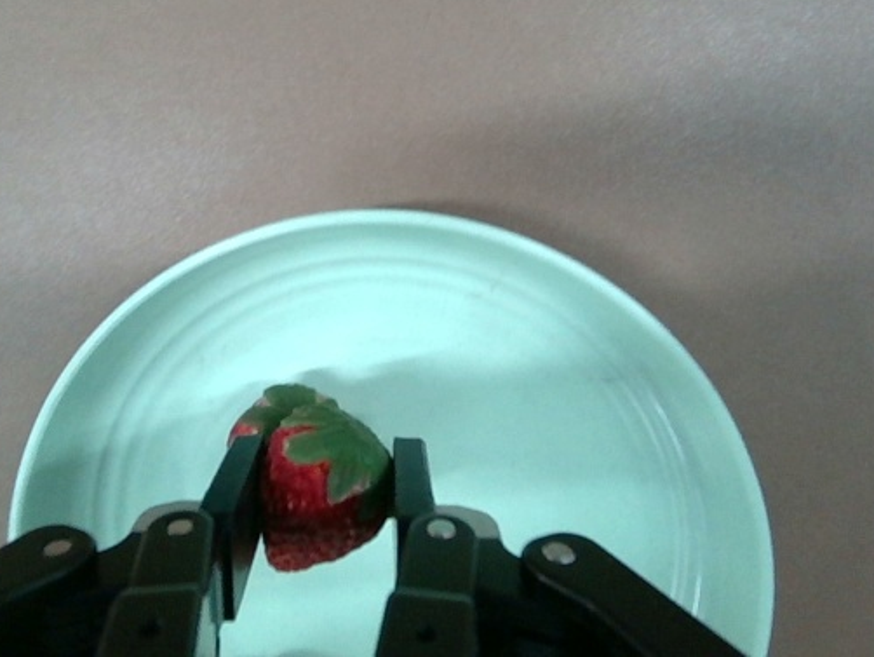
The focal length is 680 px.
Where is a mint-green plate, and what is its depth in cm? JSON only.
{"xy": [563, 413], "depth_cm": 18.5}
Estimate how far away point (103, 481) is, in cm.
19.1
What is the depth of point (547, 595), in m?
0.104
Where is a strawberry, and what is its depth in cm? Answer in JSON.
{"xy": [326, 466], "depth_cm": 13.8}
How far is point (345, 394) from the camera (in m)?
0.190
